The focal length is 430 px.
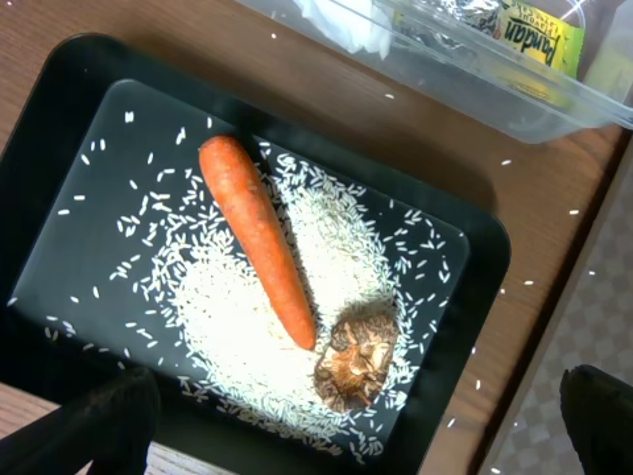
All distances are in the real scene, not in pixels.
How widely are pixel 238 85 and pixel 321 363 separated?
0.180m

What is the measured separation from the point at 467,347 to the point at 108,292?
21.9 centimetres

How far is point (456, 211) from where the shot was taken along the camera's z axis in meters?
0.250

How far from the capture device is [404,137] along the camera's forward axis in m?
0.274

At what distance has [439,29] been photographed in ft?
0.588

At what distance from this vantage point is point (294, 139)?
25.7 centimetres

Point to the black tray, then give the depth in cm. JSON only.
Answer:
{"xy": [56, 160], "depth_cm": 26.4}

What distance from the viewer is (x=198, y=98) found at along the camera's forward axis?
0.257 m

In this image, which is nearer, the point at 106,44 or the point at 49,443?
the point at 49,443

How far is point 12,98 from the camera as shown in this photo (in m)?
0.278

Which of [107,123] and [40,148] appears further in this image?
[107,123]

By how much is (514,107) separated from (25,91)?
0.295 metres

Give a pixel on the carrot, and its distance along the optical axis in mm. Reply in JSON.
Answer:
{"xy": [256, 238], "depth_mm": 250}

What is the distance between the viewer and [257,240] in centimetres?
25.0

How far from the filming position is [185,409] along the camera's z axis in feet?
0.890

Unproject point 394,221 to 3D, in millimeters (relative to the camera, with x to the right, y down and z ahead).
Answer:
(51, -11, 271)

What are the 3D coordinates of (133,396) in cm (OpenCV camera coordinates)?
(-3.6, 3.2, 9.0)

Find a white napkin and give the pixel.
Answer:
(346, 20)

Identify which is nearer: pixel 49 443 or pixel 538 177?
pixel 49 443

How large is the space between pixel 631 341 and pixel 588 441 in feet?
0.807
